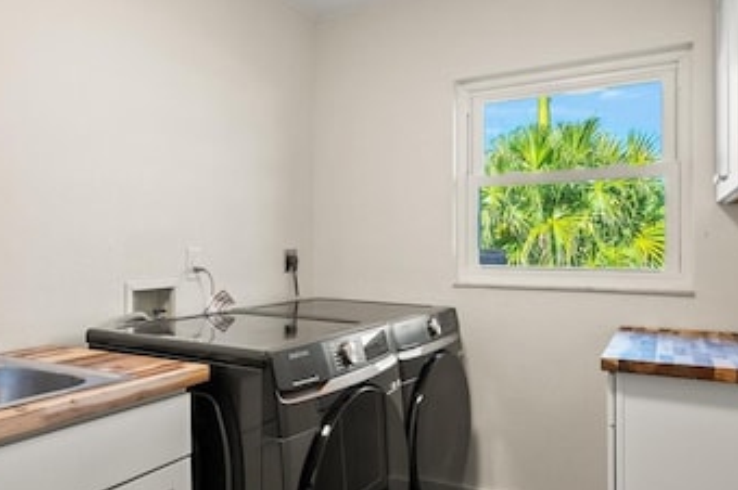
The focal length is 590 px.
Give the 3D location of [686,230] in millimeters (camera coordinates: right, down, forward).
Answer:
(1177, -52, 2453)

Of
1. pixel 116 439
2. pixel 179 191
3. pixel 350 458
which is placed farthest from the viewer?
pixel 179 191

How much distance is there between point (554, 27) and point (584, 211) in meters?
0.78

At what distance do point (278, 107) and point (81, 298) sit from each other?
1424mm

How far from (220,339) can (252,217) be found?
110 cm

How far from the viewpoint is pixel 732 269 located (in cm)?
236

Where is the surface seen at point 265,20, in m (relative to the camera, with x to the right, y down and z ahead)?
(-0.50, -1.05, 2.72)

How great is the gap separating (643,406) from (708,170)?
1.08 meters

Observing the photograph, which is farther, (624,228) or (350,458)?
(624,228)

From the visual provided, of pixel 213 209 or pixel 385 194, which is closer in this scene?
pixel 213 209

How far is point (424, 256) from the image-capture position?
2827 mm

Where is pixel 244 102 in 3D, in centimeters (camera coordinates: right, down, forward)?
(-57, -63, 257)

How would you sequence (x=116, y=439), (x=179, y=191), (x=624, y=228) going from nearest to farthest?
(x=116, y=439) → (x=179, y=191) → (x=624, y=228)

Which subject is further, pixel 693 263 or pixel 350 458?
pixel 693 263

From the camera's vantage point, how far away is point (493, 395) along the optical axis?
2.70 meters

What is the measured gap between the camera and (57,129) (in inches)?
66.8

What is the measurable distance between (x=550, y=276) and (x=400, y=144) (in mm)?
904

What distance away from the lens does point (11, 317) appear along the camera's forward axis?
60.7 inches

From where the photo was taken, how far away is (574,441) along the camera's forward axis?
2.57m

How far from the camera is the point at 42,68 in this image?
1.65m

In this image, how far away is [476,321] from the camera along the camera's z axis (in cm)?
273

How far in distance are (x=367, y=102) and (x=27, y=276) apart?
73.6 inches

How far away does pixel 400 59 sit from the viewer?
289 centimetres
